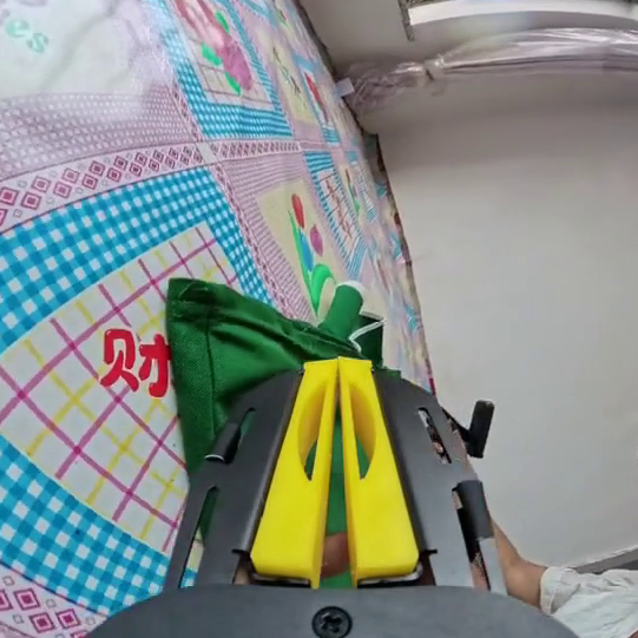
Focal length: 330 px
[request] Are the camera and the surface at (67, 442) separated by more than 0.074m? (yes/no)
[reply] Yes.
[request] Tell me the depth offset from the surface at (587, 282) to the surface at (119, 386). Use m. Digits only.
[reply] -1.17
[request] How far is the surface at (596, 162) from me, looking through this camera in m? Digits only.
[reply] 1.34
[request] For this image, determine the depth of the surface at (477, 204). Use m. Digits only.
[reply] 1.59
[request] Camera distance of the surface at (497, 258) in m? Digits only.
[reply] 1.52
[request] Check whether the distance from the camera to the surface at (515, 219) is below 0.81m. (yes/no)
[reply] No.
